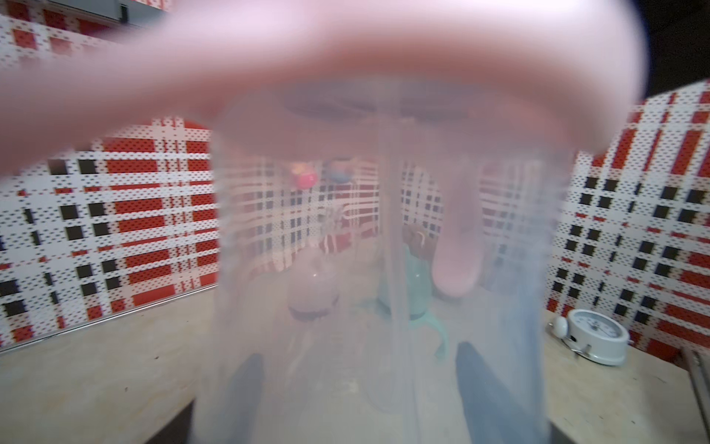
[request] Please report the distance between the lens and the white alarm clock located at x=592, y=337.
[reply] Roughly 16.2 in
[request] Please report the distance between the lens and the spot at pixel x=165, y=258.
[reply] Roughly 20.3 in
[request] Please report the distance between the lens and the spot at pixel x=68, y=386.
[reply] Roughly 12.3 in
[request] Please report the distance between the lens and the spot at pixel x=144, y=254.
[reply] Roughly 19.2 in
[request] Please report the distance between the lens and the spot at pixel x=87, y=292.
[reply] Roughly 17.4 in
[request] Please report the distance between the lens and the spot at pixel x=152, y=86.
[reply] Roughly 3.3 in
